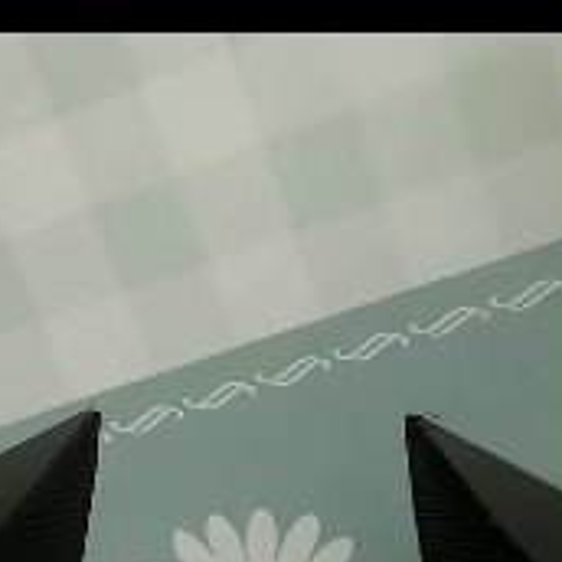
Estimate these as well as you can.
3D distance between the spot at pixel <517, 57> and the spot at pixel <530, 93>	1.5 centimetres.
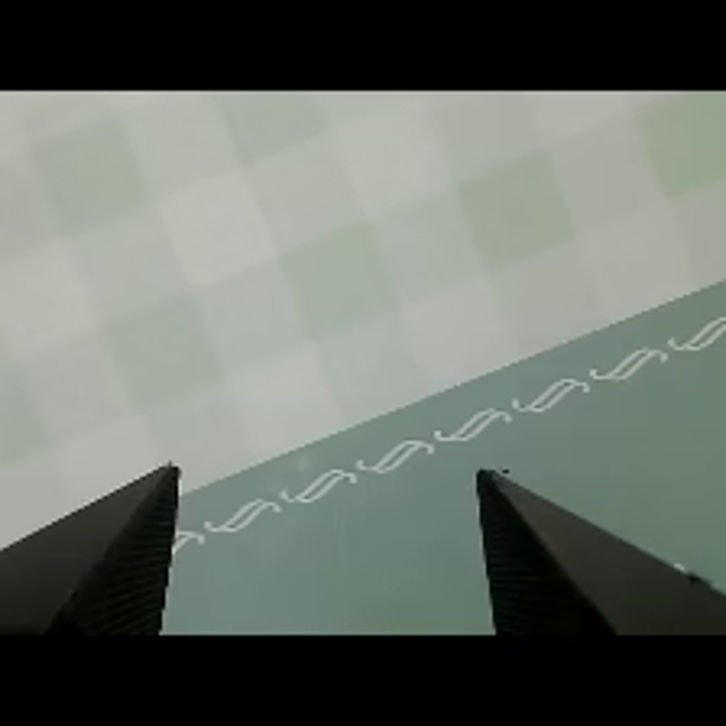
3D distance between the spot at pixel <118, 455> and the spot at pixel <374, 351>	11.5 centimetres.
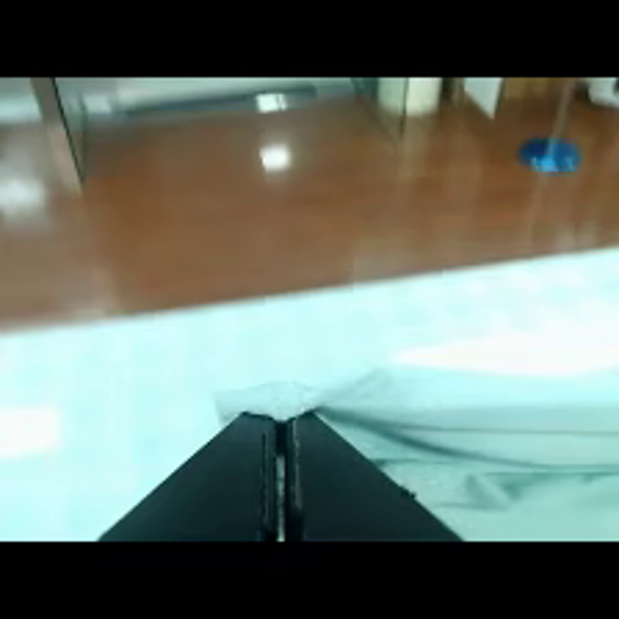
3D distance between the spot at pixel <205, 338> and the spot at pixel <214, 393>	10.0 centimetres.
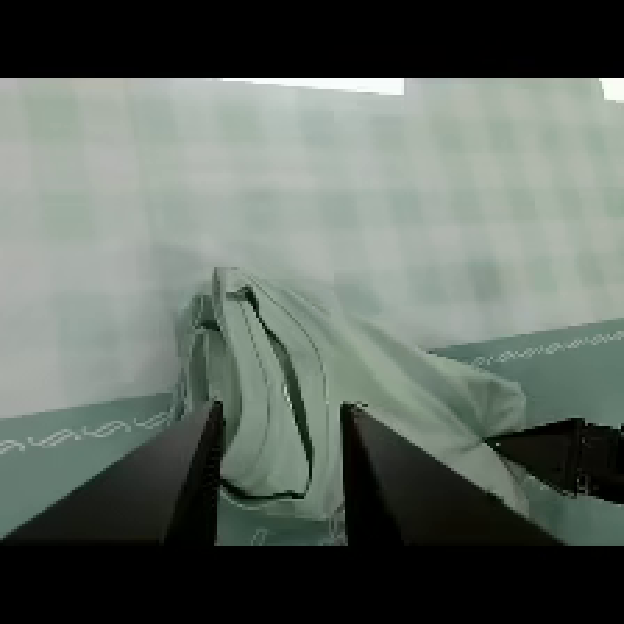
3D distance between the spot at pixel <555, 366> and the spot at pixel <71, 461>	46.8 centimetres.
